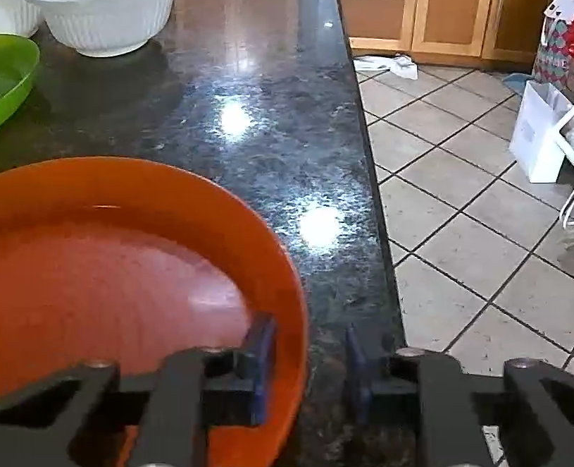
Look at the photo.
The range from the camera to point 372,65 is 2.80 meters.
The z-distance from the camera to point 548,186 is 2.02 meters.
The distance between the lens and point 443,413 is 0.07 meters.
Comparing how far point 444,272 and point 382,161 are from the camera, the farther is point 382,161.
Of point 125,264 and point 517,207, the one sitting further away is point 517,207.
